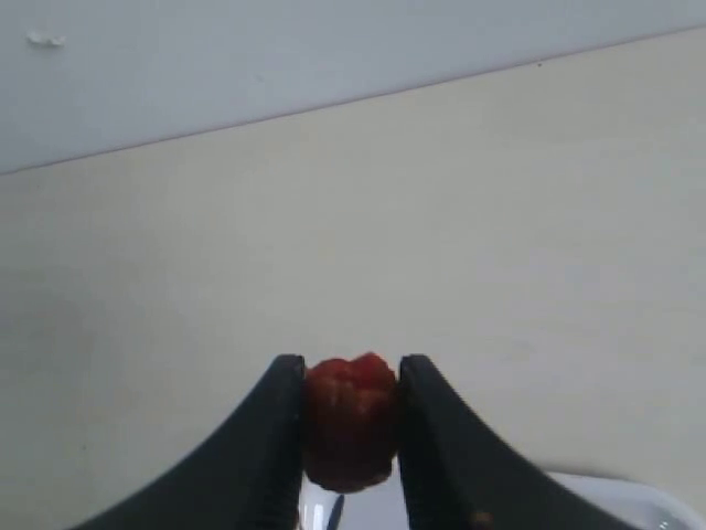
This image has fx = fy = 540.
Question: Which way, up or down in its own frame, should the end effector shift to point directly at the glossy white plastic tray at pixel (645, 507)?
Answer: down

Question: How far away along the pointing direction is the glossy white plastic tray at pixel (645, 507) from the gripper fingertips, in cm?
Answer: 7.3 cm

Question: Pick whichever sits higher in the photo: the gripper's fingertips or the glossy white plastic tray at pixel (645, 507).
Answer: the gripper's fingertips

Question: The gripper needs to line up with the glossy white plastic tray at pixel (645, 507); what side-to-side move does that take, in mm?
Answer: 124 mm to the right

